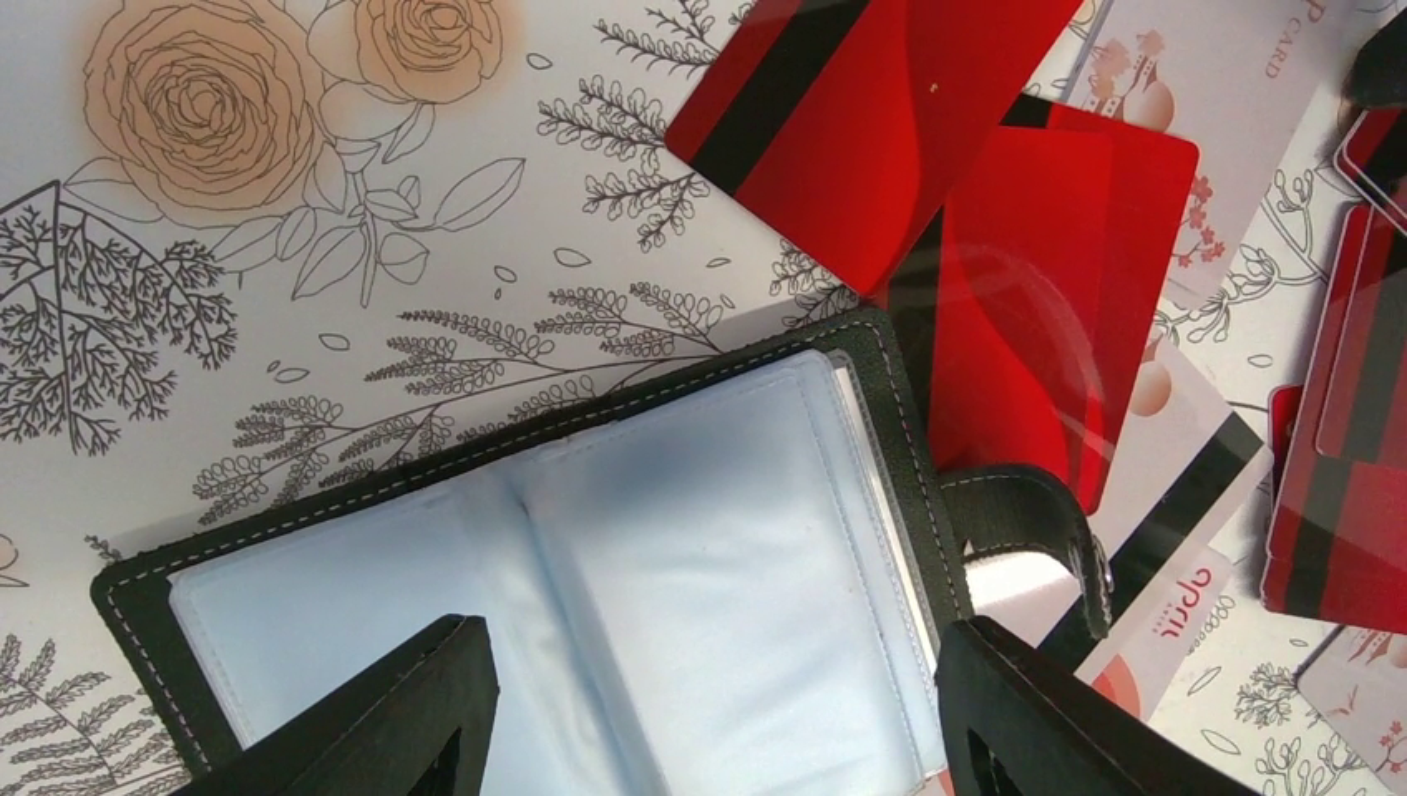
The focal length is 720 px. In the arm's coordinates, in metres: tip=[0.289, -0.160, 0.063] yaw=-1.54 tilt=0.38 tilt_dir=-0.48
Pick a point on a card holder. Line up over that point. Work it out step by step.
Card holder: pixel (715, 589)
Going straight down, the gripper lands at: (677, 550)
Error right in the image ≈ 0.008 m
Error up in the image ≈ -0.008 m
Image right, in the arm's axes = (cos(yaw), sin(yaw)) = (cos(-1.54), sin(-1.54)) = (0.031, -1.000)
Image up, in the arm's axes = (-sin(yaw), cos(yaw)) = (1.000, 0.031)
Move = error right · image right + error up · image up = 0.008 · (0.031, -1.000) + (-0.008) · (1.000, 0.031) = (-0.008, -0.008) m
Goal = tip + move = (0.289, -0.160) + (-0.008, -0.008) = (0.281, -0.168) m
Length of the move = √((-0.008)² + (-0.008)²) = 0.011 m
Already lined up (within 0.02 m)? 0.011 < 0.02, so yes
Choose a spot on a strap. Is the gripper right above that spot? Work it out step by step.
Strap: pixel (1012, 509)
Going straight down, the gripper lands at: (677, 550)
Error right in the image ≈ 0.073 m
Error up in the image ≈ 0.003 m
Image right, in the arm's axes = (cos(yaw), sin(yaw)) = (cos(-1.54), sin(-1.54)) = (0.031, -1.000)
Image up, in the arm's axes = (-sin(yaw), cos(yaw)) = (1.000, 0.031)
Move = error right · image right + error up · image up = 0.073 · (0.031, -1.000) + 0.003 · (1.000, 0.031) = (0.005, -0.073) m
Goal = tip + move = (0.289, -0.160) + (0.005, -0.073) = (0.294, -0.233) m
Length of the move = √(0.005² + (-0.073)²) = 0.073 m
Lined up (within 0.02 m)? 0.073 ≥ 0.02, so no
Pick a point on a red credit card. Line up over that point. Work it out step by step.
Red credit card: pixel (842, 111)
Going straight down, the gripper lands at: (677, 550)
Error right in the image ≈ 0.037 m
Error up in the image ≈ 0.085 m
Image right, in the arm's axes = (cos(yaw), sin(yaw)) = (cos(-1.54), sin(-1.54)) = (0.031, -1.000)
Image up, in the arm's axes = (-sin(yaw), cos(yaw)) = (1.000, 0.031)
Move = error right · image right + error up · image up = 0.037 · (0.031, -1.000) + 0.085 · (1.000, 0.031) = (0.086, -0.034) m
Goal = tip + move = (0.289, -0.160) + (0.086, -0.034) = (0.375, -0.194) m
Length of the move = √(0.086² + (-0.034)²) = 0.092 m
Already lined up (within 0.02 m)? 0.092 ≥ 0.02, so no
